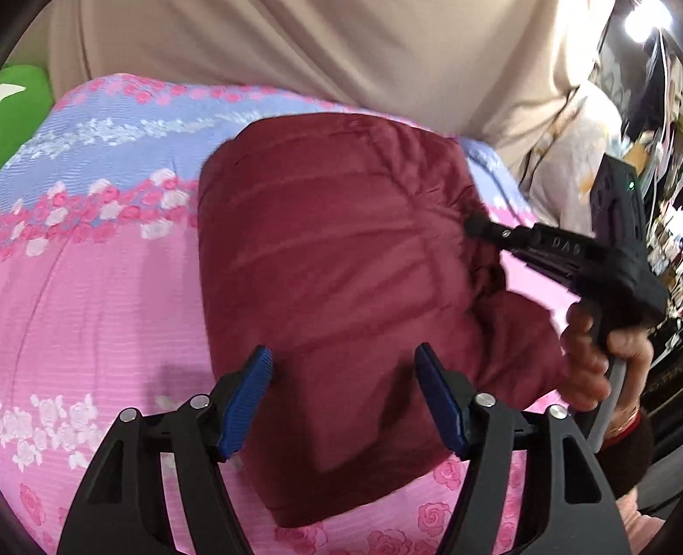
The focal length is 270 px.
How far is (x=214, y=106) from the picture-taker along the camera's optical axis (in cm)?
38.6

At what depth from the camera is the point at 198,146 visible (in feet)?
1.072

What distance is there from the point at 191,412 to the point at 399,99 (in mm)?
685

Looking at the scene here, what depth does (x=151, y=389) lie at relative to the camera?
0.147m

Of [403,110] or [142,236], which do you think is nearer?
[142,236]

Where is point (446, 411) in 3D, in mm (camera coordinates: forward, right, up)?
(75, 34, -44)

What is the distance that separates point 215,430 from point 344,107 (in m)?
0.621

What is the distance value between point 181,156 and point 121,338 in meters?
0.281

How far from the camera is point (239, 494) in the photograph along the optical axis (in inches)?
4.84

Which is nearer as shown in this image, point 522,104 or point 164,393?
point 164,393

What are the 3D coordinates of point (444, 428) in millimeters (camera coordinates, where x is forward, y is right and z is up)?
(72, 33, -49)

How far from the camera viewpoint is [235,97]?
0.410 m

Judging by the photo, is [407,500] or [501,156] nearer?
[407,500]

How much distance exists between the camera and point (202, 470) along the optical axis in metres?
0.044

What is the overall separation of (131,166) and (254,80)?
313 millimetres

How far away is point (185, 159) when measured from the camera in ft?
1.022

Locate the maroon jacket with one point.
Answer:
(343,277)

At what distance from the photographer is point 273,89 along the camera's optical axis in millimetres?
448
